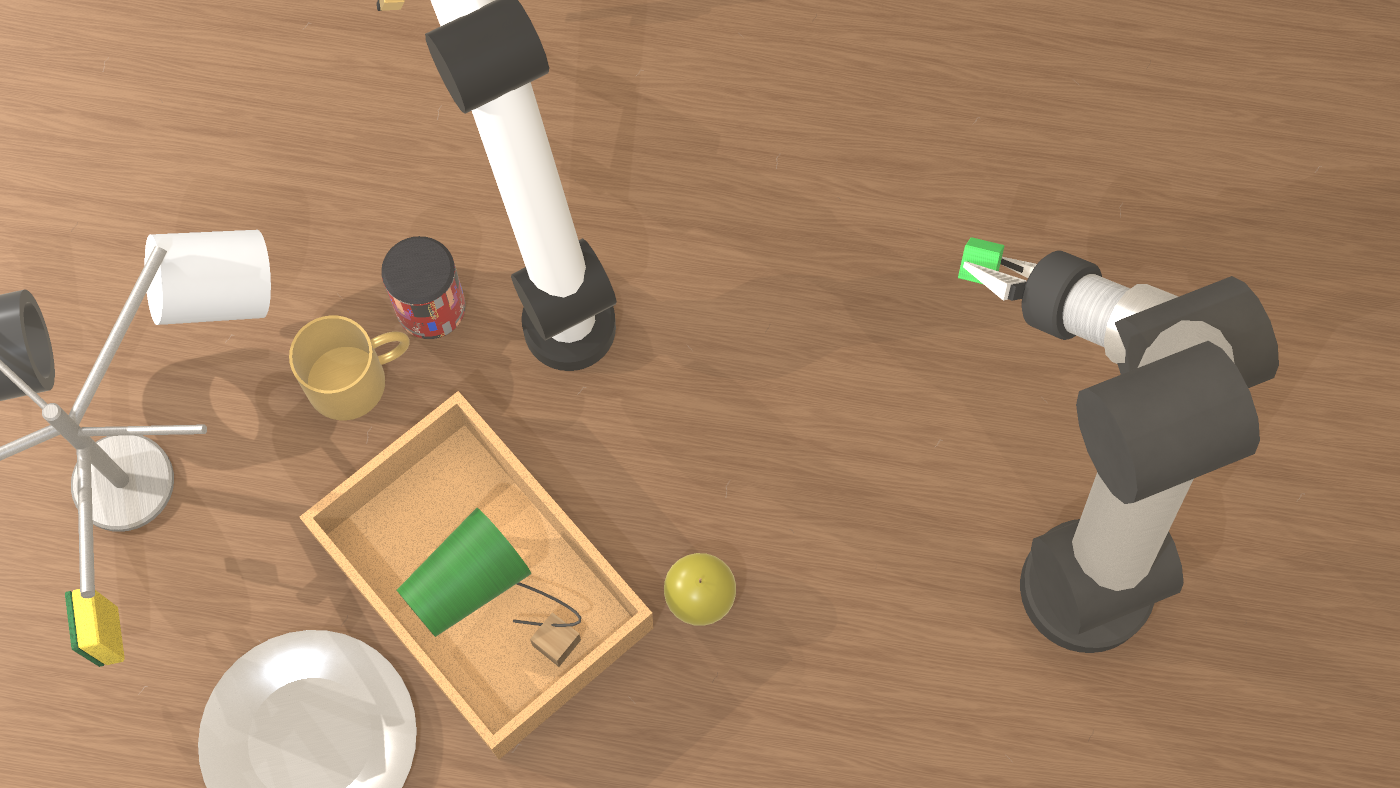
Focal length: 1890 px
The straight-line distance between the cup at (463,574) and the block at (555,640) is 0.12 metres.
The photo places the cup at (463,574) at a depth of 1.82 metres.
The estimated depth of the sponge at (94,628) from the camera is 1.72 metres.
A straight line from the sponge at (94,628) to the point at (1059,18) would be 1.22 metres long.
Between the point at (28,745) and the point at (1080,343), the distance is 1.15 metres.
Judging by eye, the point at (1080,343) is 2.01 metres from the camera.
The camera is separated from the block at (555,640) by 1.86 metres.
